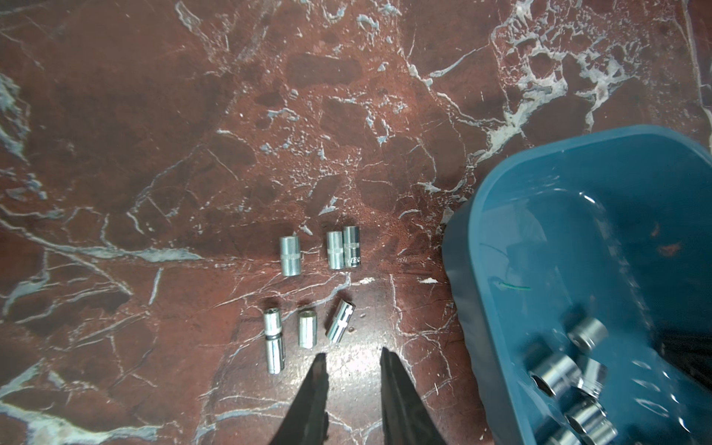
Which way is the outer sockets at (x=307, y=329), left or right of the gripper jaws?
left
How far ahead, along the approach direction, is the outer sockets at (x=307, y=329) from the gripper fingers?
5.3 cm
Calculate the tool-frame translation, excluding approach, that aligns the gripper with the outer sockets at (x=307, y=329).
left: 3.2 cm, then down: 4.4 cm
